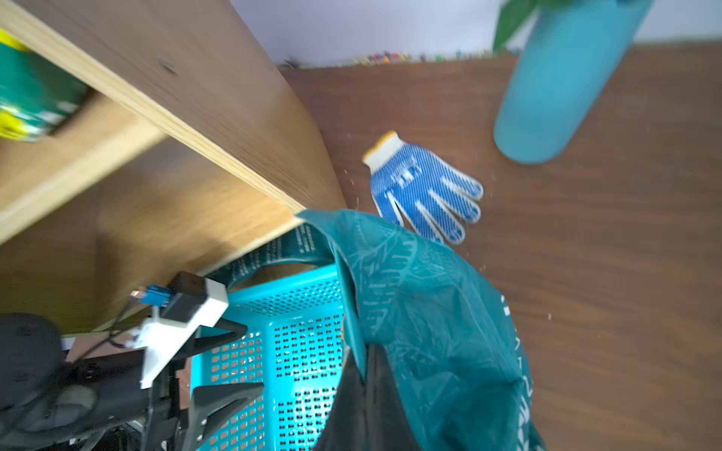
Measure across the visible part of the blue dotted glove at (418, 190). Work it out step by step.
Real span ≈ 21.1 cm
Opposite edges: (362, 160), (477, 222)
Span in the image = √((477 − 362)² + (222 − 160)²) = 131 px
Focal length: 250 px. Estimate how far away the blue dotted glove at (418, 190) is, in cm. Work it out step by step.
Distance from the camera = focal length × real span / span in the image = 250 × 21.1 / 131 = 40.3 cm
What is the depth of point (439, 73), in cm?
45.8
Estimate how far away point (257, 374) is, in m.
0.390
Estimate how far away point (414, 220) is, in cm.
39.6
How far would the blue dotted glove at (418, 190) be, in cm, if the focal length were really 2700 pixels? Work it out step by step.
Distance from the camera = focal length × real span / span in the image = 2700 × 21.1 / 131 = 434.9 cm
